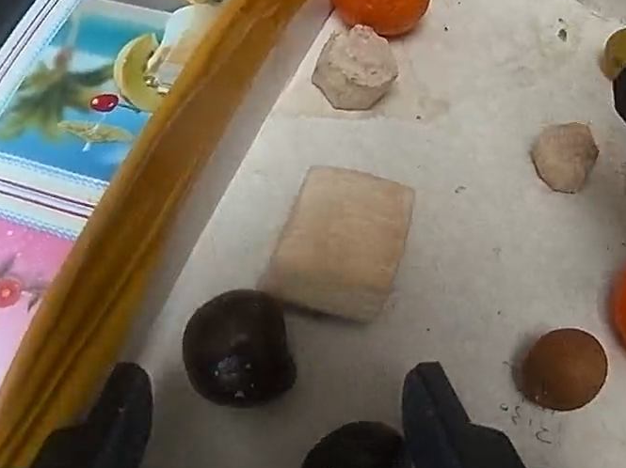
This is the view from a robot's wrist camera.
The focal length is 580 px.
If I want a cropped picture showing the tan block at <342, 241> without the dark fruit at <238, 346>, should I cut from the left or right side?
left
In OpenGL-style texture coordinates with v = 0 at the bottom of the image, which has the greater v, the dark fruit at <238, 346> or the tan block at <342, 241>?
the tan block
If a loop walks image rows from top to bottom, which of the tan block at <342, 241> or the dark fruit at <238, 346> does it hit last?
the dark fruit
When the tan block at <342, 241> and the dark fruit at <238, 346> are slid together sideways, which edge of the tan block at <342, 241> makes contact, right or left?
left
